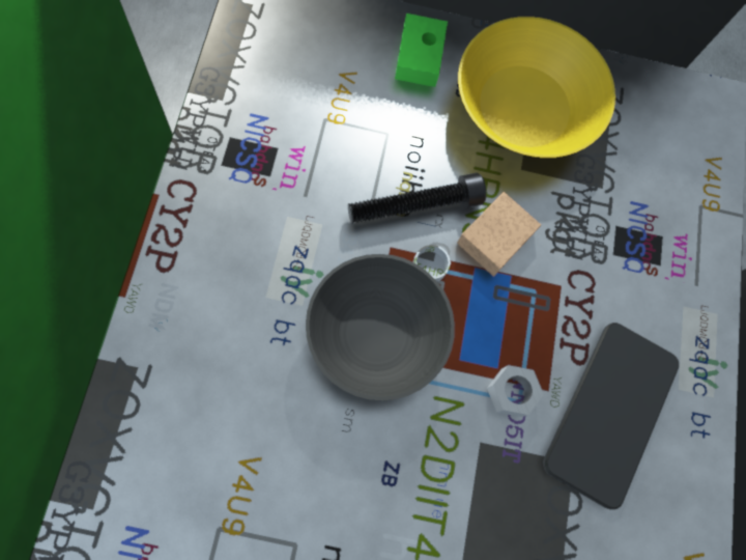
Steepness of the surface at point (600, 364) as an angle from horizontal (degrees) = 0
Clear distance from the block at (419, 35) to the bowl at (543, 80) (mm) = 25
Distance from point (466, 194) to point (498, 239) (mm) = 51
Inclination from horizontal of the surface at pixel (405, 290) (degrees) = 47
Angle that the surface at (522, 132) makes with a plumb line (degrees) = 90
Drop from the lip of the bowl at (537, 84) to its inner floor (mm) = 37
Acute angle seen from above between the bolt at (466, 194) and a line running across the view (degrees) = 14
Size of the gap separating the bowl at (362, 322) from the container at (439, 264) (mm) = 11
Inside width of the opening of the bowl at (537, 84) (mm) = 148
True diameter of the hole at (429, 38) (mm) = 15
